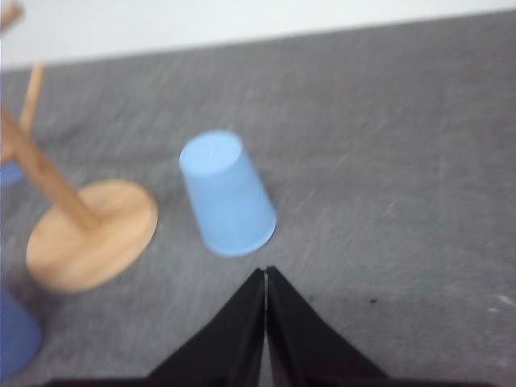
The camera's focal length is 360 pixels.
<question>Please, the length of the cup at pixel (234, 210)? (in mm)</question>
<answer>126 mm.</answer>
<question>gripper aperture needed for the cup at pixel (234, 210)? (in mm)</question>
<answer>68 mm.</answer>
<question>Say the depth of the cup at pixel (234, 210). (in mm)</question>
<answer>333 mm.</answer>
